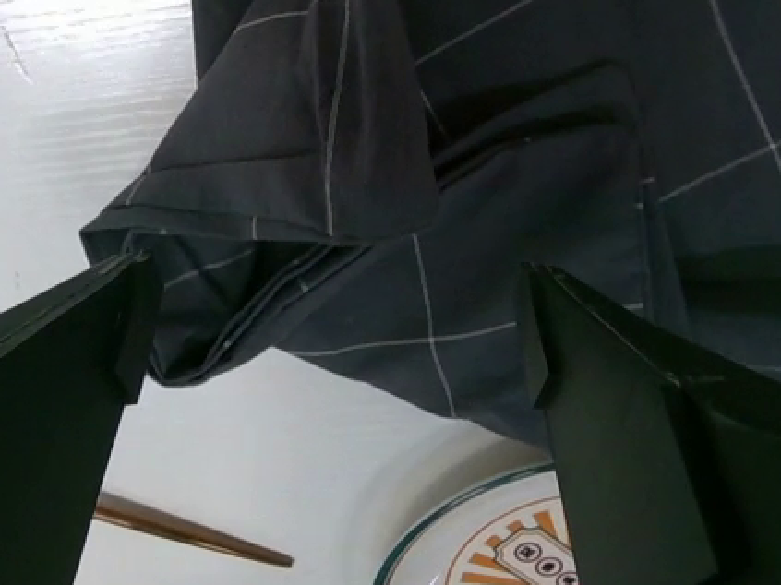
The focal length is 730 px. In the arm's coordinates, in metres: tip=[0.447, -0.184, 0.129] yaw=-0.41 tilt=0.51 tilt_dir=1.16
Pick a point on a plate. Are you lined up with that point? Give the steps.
Plate: at (486, 565)
Where the gripper would land: (338, 212)
Error right in the image ≈ 0.064 m
Error up in the image ≈ -0.215 m
Image right, in the arm's axes = (cos(yaw), sin(yaw)) = (cos(-0.41), sin(-0.41)) = (0.917, -0.399)
Image up, in the arm's axes = (-sin(yaw), cos(yaw)) = (0.399, 0.917)
Move = error right × image right + error up × image up = 0.064 × (0.917, -0.399) + (-0.215) × (0.399, 0.917) = (-0.027, -0.223) m
Target = tip + move = (0.447, -0.184) + (-0.027, -0.223) = (0.420, -0.407) m
Distance to move = √((-0.027)² + (-0.223)²) = 0.225 m
Lined up (within 0.02 m)? 0.225 ≥ 0.02, so no
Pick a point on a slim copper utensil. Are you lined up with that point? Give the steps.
Slim copper utensil: at (113, 510)
Where the gripper would land: (338, 212)
Error right in the image ≈ -0.109 m
Error up in the image ≈ -0.187 m
Image right, in the arm's axes = (cos(yaw), sin(yaw)) = (cos(-0.41), sin(-0.41)) = (0.917, -0.399)
Image up, in the arm's axes = (-sin(yaw), cos(yaw)) = (0.399, 0.917)
Move = error right × image right + error up × image up = -0.109 × (0.917, -0.399) + (-0.187) × (0.399, 0.917) = (-0.175, -0.128) m
Target = tip + move = (0.447, -0.184) + (-0.175, -0.128) = (0.272, -0.312) m
Distance to move = √((-0.175)² + (-0.128)²) = 0.217 m
Lined up (within 0.02 m)? 0.217 ≥ 0.02, so no
